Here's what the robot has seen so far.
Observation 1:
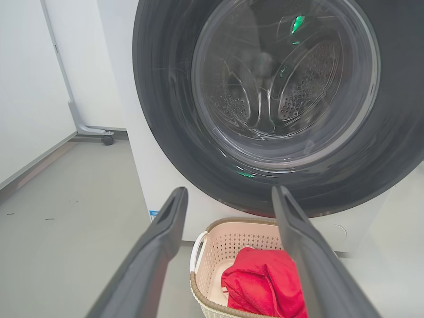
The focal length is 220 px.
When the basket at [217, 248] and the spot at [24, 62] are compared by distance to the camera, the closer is the basket at [217, 248].
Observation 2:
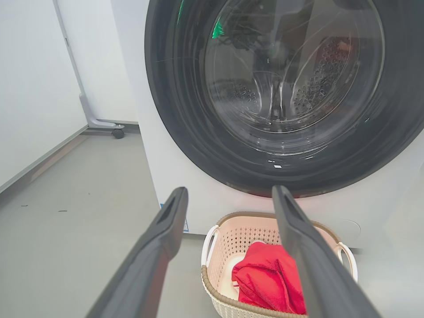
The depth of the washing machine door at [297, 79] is 14.3 in.
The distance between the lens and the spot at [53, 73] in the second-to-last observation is 34.4 in.
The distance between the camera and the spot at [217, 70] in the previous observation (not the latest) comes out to 14.8 in.
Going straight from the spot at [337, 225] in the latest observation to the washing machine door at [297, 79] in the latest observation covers 13.3 in.
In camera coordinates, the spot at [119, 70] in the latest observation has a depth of 35.9 in.
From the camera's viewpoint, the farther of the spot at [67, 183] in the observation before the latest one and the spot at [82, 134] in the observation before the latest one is the spot at [82, 134] in the observation before the latest one.
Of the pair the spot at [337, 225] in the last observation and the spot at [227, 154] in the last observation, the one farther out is the spot at [337, 225] in the last observation.
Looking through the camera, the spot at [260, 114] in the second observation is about 16.2 in away.
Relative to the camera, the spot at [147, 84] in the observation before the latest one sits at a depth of 13.5 in.
